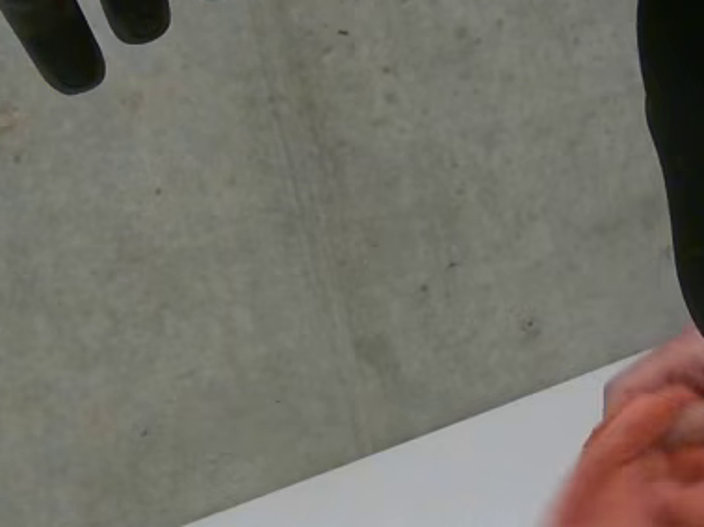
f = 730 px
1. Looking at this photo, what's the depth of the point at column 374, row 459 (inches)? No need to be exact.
Around 30 in.
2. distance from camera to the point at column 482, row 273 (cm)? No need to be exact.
The point at column 482, row 273 sits about 79 cm away.
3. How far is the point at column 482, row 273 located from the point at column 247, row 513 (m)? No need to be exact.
The distance is about 0.34 m.
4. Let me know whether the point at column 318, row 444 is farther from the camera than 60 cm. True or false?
true
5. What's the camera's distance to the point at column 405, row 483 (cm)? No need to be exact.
It's about 69 cm away.
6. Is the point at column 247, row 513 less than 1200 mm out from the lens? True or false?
true
